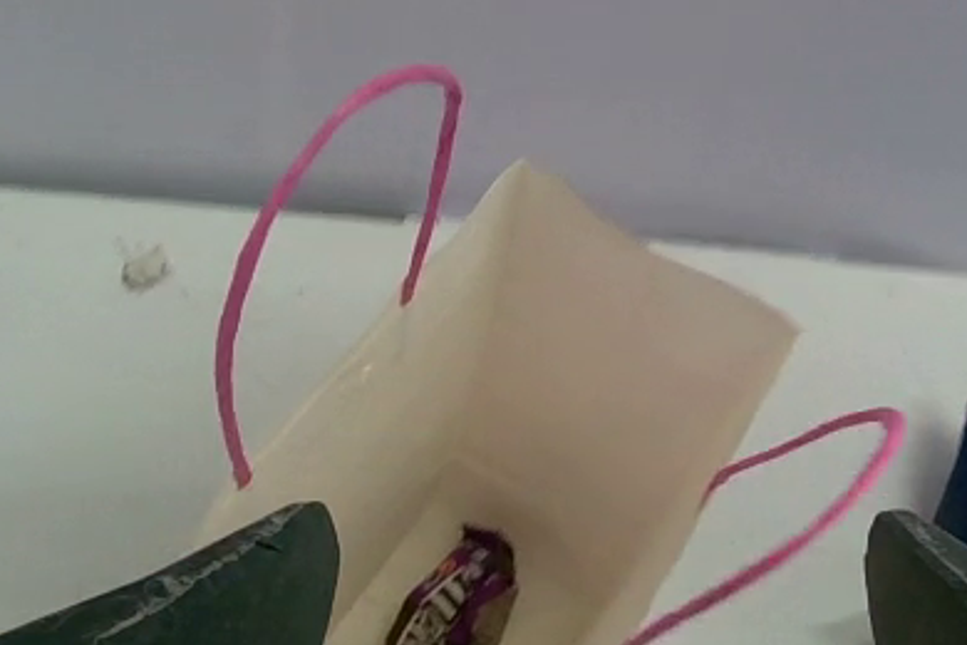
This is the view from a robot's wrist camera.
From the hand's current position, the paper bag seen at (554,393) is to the left.
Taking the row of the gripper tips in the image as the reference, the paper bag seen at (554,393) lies above it.
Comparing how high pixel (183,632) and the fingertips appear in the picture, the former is lower.
